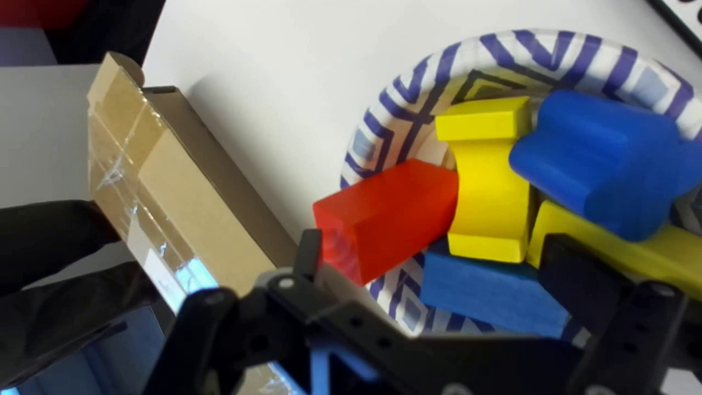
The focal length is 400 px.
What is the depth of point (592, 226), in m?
0.14
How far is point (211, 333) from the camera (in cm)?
9.3
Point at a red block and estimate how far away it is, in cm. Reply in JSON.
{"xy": [384, 217], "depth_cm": 16.8}
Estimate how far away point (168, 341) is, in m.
0.09
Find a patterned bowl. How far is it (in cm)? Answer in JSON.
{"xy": [520, 62], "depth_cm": 14.2}
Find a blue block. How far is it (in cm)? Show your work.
Position in the image: (605, 157)
Edge pixels: (574, 212), (643, 110)
Size in the image = sqrt((643 - 574)^2 + (212 - 110)^2) = 123 px
Physical size ≈ 3.6 cm
Depth = focal length * physical size / size in the image = 400 * 3.6 / 123 = 11.7 cm
